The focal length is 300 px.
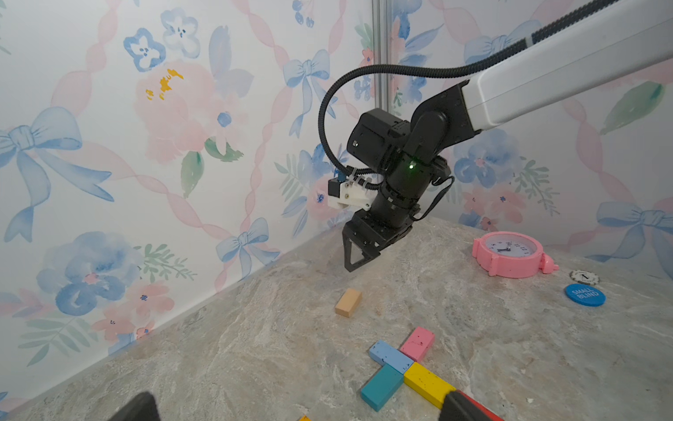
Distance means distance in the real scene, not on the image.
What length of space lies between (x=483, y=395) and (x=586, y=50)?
37.1cm

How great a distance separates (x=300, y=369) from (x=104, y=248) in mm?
403

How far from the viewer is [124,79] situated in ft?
1.561

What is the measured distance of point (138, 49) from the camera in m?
0.484

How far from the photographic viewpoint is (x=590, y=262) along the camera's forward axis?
623mm

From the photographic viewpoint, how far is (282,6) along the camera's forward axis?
65.8cm

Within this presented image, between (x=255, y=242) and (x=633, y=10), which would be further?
(x=255, y=242)

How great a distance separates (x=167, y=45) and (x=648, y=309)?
34.82 inches

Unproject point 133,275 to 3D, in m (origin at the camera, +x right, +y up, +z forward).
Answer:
(-0.394, -0.117, 0.522)

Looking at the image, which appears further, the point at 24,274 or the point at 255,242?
the point at 255,242

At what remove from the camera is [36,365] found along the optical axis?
1.414 feet

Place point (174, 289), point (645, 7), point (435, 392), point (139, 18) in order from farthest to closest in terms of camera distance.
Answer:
point (174, 289), point (139, 18), point (435, 392), point (645, 7)

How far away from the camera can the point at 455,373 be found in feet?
1.400

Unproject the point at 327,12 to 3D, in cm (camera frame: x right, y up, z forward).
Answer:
(-2.7, 43.6, 74.1)

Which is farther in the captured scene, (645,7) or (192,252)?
(192,252)

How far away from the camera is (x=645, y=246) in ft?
2.025

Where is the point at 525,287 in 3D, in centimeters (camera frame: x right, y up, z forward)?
(33.9, -13.4, 57.4)

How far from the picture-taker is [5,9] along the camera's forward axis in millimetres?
367

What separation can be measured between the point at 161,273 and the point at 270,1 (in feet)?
1.880

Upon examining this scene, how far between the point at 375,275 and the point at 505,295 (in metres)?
0.233

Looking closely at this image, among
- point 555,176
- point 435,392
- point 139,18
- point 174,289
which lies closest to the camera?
point 435,392

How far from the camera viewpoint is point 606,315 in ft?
1.653

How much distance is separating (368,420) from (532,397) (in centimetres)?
21.0
